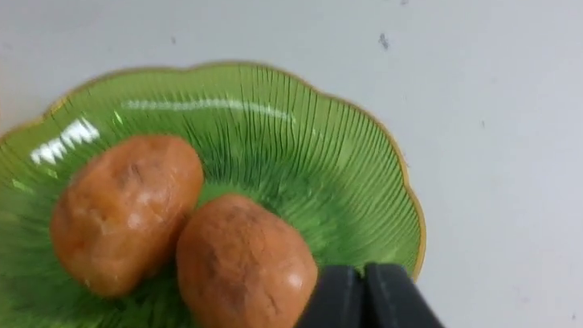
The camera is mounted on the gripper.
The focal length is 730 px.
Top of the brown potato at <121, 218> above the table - 0.067 meters
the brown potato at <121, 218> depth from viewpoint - 0.357 meters
